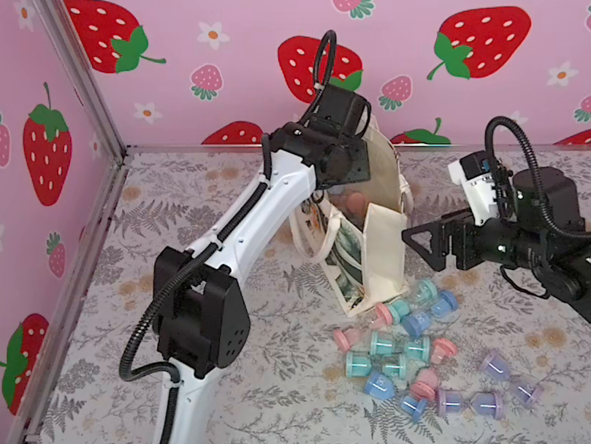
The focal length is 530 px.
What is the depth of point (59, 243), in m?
1.037
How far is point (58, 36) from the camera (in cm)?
100.2
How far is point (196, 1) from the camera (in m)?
1.005
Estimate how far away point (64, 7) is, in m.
0.993
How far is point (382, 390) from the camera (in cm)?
85.8
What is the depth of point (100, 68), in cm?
110.3
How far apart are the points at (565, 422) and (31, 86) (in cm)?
110.0
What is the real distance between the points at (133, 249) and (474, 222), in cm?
70.2
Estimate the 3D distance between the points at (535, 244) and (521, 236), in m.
0.020
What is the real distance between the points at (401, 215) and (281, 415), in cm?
37.8
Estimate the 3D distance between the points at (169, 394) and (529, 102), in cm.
95.0
